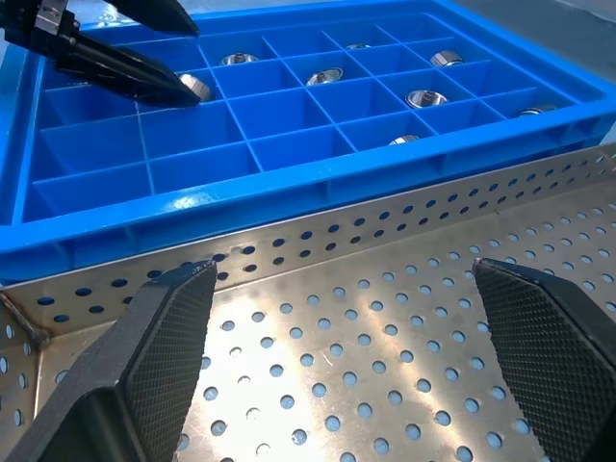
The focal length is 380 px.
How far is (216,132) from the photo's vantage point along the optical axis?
27.5 centimetres

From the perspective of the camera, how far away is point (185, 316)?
0.078 meters

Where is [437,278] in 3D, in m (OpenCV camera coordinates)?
(0.076, 0.025, 0.215)

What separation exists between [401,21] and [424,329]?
0.339 meters

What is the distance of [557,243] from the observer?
0.236 meters

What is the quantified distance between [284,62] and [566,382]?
301mm

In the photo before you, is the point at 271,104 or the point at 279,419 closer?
the point at 279,419

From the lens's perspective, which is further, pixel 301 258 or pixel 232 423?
pixel 301 258

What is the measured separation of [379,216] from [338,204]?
26mm

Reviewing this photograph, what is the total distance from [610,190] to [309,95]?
0.742 ft

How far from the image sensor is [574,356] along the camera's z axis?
6.6 centimetres

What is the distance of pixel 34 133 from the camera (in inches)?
8.47

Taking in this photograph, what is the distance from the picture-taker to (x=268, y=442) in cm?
15.6

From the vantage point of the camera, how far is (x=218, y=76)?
0.300m

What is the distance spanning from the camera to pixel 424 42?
13.53 inches

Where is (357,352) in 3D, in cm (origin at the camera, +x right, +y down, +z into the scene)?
(2.6, 5.8, 18.4)

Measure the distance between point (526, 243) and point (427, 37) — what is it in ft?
0.849

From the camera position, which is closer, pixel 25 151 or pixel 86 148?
pixel 25 151

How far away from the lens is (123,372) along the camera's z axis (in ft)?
0.187

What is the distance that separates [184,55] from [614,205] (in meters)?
0.352

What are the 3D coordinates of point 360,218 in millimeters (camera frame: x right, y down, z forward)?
(32, -9, 213)

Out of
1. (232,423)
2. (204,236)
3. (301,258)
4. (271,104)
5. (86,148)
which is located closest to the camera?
(232,423)

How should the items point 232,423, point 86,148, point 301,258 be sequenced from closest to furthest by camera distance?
point 232,423
point 301,258
point 86,148
